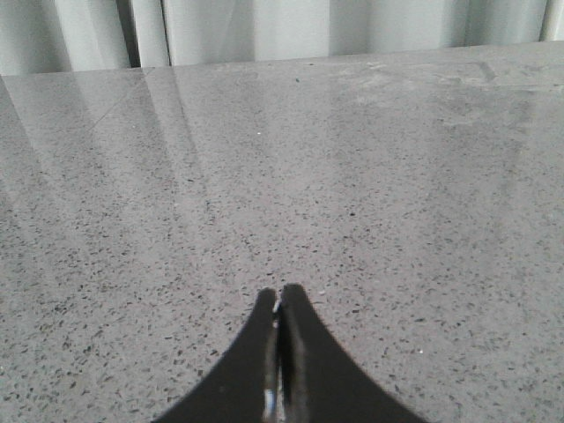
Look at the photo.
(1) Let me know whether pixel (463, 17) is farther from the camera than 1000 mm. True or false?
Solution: False
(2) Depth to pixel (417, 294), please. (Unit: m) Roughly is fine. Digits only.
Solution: 0.21
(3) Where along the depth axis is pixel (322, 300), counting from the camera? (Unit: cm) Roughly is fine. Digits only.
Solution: 21
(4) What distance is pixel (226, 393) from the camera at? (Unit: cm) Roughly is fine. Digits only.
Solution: 7
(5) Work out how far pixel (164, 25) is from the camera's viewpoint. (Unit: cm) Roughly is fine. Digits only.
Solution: 61
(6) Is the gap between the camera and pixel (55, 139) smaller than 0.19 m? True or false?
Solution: False
